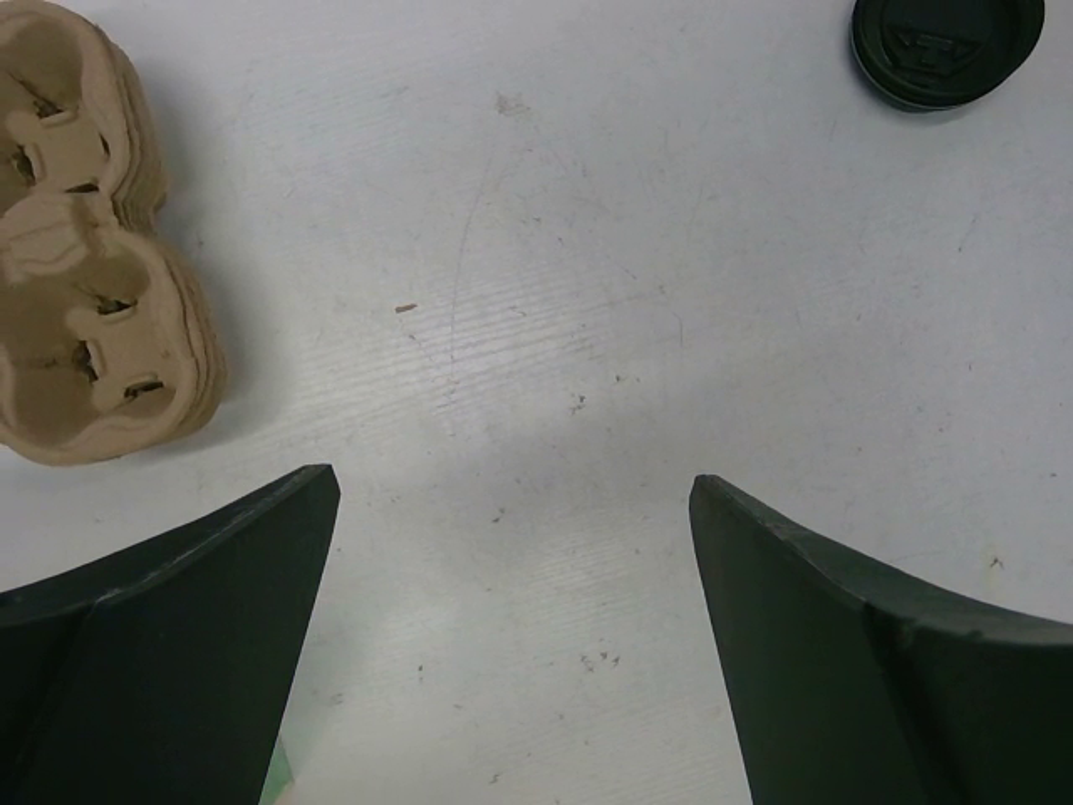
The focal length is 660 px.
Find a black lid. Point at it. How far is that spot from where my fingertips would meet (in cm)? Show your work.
Where the fingertips would meet: at (510, 486), depth ~ 14.9 cm
Black lid: at (933, 54), depth ~ 35.2 cm
Ahead = object depth - fingertip depth = 35.2 - 14.9 = 20.3 cm
Right of the fingertips ~ 22.1 cm
Down from the fingertips ~ -20.9 cm
Distance = sqrt(ahead**2 + right**2 + down**2) = sqrt(20.3**2 + 22.1**2 + (-20.9)**2) = 36.6 cm
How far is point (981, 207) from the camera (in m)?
0.375
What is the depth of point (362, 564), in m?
0.380
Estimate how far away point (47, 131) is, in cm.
34.3
